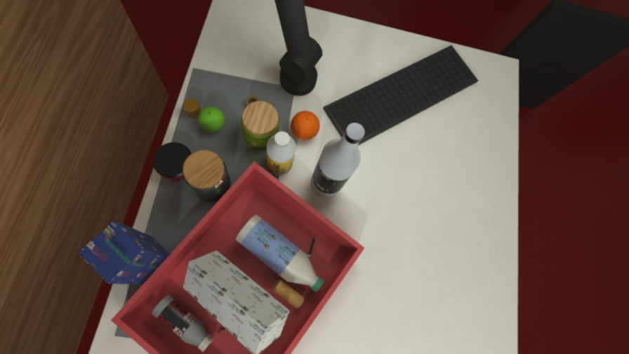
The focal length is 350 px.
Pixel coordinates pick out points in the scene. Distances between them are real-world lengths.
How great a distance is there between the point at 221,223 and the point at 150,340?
258 millimetres

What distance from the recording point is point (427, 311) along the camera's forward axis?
79.8 cm

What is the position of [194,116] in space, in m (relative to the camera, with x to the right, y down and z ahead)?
(-0.288, -0.145, 0.847)

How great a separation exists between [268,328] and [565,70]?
177.5cm

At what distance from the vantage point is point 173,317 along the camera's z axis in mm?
683

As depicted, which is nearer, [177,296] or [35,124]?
[177,296]

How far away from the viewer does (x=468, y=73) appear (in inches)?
38.77

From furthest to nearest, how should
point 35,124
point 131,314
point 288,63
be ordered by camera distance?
point 35,124 → point 288,63 → point 131,314

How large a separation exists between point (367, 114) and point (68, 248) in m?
1.047

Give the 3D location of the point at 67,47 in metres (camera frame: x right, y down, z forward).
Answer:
(-0.661, -0.346, 0.946)

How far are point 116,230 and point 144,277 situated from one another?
152 millimetres

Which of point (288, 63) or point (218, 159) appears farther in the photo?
point (288, 63)

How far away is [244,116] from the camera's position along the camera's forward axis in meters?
0.767

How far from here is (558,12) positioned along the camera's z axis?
4.436 feet

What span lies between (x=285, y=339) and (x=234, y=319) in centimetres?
16.2

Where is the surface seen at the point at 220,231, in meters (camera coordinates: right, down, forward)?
(-0.208, 0.121, 0.786)

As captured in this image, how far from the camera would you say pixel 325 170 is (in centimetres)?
68.4

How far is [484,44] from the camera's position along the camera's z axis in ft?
6.719

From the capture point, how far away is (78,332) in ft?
4.398

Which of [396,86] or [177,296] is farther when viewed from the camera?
[396,86]

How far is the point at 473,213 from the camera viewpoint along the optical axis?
2.892 feet

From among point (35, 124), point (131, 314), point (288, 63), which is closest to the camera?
point (131, 314)

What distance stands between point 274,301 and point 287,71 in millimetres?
515
